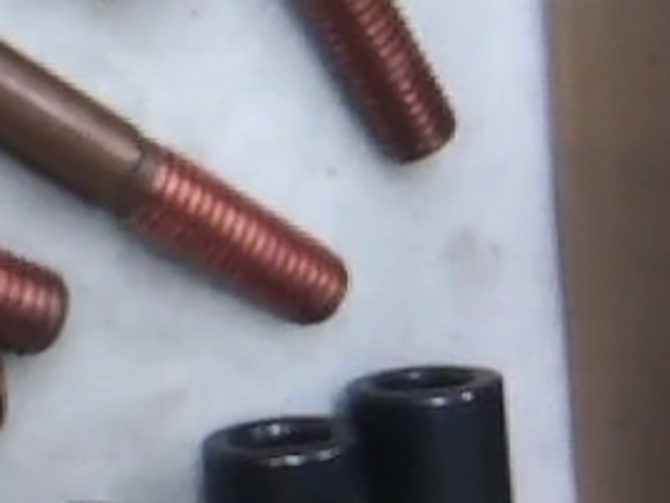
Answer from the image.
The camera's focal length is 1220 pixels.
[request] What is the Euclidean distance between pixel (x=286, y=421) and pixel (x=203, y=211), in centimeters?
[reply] Approximately 2.7 centimeters.
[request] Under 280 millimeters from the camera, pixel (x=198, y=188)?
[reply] Yes.
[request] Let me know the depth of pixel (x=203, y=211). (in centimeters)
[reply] Approximately 12.4 centimeters.
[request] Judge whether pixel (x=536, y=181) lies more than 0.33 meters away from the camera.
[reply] No.
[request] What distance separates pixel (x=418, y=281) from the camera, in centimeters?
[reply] Approximately 14.6 centimeters.
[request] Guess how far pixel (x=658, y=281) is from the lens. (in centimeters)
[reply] Approximately 13.7 centimeters.
